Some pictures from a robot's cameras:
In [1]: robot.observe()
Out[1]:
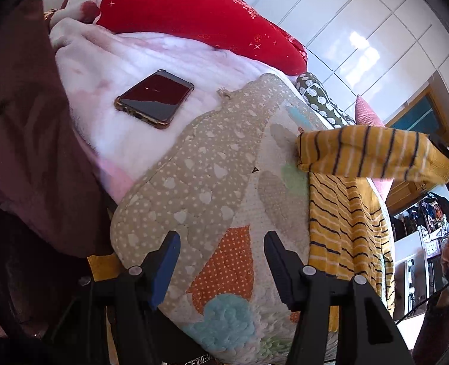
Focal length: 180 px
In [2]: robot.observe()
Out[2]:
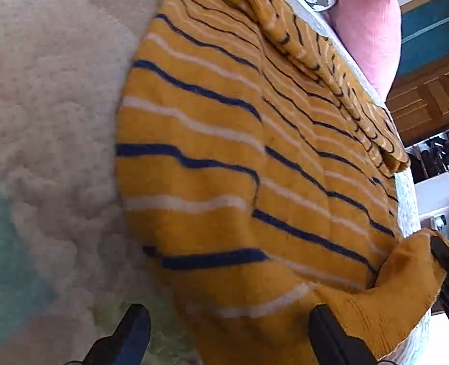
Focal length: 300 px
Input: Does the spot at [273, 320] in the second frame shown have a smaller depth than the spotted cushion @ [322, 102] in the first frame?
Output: Yes.
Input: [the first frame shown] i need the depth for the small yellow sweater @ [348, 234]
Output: 30.4 cm.
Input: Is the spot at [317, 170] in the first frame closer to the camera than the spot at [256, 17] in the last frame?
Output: No.
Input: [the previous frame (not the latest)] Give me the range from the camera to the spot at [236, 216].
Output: 19.1 cm.
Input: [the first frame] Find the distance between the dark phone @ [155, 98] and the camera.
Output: 21.7 cm.
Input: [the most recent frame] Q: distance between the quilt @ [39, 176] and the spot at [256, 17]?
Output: 22.8 cm.
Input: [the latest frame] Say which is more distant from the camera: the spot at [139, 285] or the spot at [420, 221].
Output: The spot at [420, 221].
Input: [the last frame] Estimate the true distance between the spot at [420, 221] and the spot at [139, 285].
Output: 189.2 cm.
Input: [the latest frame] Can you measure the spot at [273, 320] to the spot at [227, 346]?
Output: 2.4 cm.
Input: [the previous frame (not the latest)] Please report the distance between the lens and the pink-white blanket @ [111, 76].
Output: 18.6 cm.
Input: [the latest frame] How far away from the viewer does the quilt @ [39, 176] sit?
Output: 9.1 cm.
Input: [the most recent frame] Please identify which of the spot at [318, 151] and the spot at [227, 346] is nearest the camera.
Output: The spot at [227, 346].
